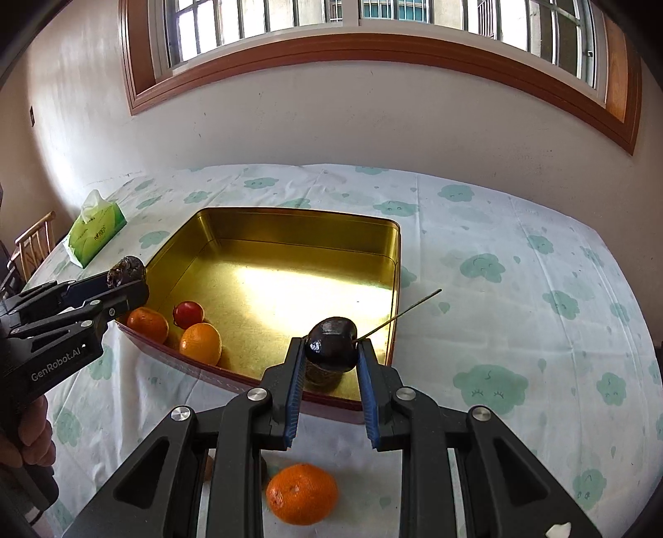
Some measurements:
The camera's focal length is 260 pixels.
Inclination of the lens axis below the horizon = 44°
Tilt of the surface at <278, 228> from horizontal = 88°
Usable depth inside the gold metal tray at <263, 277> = 4.5 cm
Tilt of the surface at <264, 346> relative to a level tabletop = 0°
